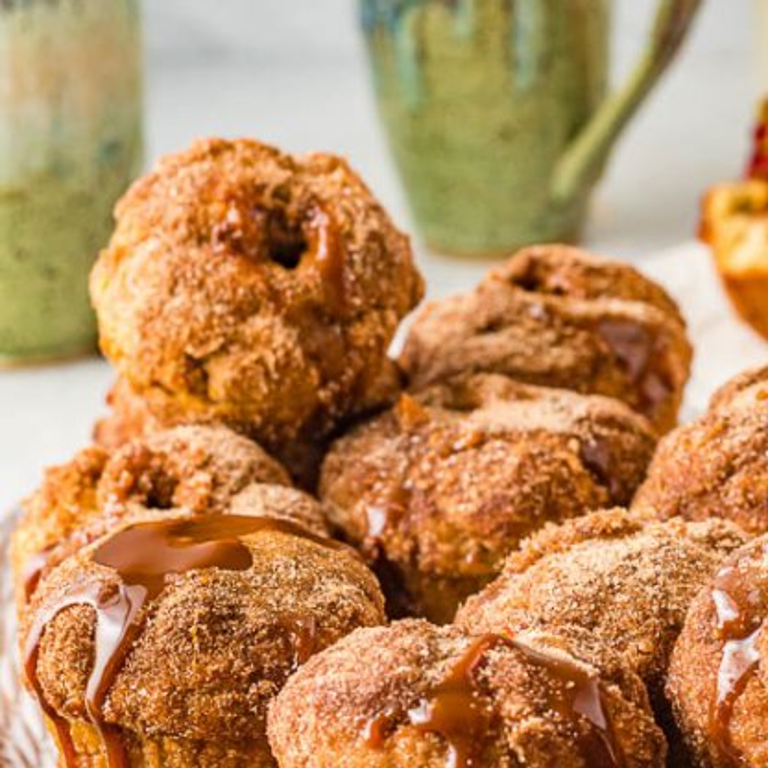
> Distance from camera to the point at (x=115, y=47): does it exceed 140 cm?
Nope.
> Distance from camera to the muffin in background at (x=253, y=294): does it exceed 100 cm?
Nope.
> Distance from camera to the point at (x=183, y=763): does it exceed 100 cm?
Nope.
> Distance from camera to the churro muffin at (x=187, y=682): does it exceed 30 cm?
Yep.
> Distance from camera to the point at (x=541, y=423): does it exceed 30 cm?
Yep.
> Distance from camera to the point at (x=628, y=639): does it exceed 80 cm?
Nope.
